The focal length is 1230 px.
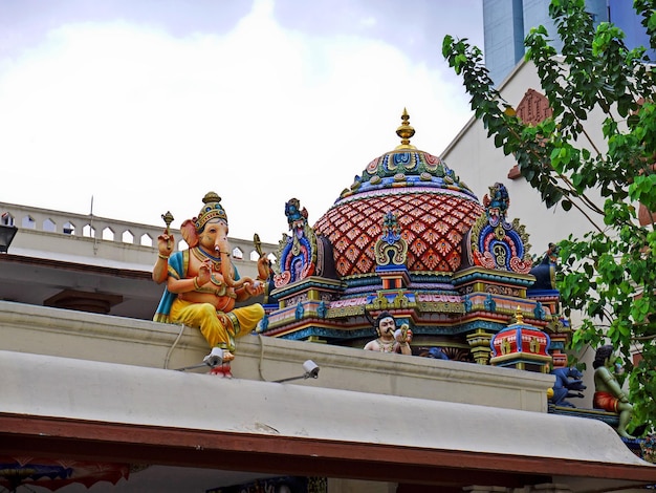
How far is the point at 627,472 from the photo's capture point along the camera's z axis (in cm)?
1205

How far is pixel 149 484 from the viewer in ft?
43.0

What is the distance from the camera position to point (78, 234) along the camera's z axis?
20359 millimetres

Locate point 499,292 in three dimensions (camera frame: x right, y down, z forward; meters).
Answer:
(2.30, 0.61, 16.47)

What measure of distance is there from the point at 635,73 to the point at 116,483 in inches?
317

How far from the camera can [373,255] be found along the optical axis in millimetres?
16750

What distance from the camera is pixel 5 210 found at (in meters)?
19.8

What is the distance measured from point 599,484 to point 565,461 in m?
1.14

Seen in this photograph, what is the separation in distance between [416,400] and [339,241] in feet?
17.5

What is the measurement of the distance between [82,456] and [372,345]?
5.02 metres

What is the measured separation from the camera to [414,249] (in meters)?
16.7

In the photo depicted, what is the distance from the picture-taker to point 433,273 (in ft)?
54.5

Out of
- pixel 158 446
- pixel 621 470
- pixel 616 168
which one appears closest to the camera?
pixel 158 446

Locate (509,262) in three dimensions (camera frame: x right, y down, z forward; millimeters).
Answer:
(2478, 221, 16750)

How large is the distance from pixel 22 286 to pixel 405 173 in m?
5.95

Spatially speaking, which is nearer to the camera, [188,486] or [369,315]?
[188,486]

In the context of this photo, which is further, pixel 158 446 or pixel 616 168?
pixel 616 168

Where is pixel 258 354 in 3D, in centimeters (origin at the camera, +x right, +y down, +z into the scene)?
(-65, 101, 1152)

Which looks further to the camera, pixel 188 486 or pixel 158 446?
pixel 188 486

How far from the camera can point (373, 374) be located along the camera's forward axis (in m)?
12.2

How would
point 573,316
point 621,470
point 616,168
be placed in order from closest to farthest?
1. point 621,470
2. point 616,168
3. point 573,316

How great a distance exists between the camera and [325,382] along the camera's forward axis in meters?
11.9

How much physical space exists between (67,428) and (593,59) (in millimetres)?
8733
